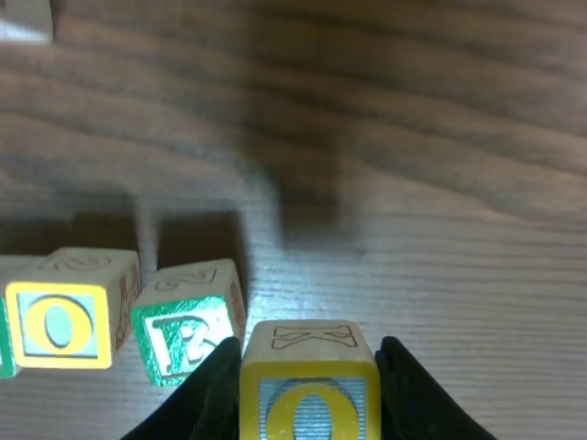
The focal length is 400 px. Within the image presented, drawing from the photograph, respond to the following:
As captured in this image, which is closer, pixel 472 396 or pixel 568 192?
pixel 568 192

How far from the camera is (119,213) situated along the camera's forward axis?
0.476ft

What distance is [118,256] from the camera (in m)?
0.14

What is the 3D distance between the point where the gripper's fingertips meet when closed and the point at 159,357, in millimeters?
56

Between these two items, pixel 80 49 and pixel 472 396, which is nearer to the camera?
pixel 80 49

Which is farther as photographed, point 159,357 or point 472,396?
point 472,396

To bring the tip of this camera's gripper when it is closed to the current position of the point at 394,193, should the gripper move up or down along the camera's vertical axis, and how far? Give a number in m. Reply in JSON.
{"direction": "up", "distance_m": 0.044}

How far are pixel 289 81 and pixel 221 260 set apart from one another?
69mm

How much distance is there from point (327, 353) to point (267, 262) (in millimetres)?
73

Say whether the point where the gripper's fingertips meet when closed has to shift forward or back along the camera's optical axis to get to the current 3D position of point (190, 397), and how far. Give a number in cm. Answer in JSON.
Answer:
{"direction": "back", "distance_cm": 3.0}

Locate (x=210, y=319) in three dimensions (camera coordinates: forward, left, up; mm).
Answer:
(125, 26, -31)

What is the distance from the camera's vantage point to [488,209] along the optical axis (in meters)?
0.15

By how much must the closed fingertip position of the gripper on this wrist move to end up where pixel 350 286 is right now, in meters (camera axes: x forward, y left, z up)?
(0.062, -0.021, 0.007)

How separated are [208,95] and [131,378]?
11.7 cm

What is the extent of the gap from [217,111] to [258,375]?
91 mm

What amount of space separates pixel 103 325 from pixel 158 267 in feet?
0.11

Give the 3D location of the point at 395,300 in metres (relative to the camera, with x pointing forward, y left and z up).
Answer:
(0.159, -0.041, -0.032)

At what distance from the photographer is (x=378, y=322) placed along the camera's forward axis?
0.16m

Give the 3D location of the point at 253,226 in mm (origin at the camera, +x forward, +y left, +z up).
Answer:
(148, 15, -3)

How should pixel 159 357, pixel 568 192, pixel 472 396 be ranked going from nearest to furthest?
pixel 159 357 → pixel 568 192 → pixel 472 396

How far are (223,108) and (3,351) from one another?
0.10 meters

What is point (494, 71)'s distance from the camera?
136mm

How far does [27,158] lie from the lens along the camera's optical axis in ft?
0.45

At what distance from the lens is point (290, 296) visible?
15.7 centimetres

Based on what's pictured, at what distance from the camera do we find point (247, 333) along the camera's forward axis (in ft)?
0.52

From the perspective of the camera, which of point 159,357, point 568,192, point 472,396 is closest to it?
point 159,357

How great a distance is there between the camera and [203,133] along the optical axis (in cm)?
13.8
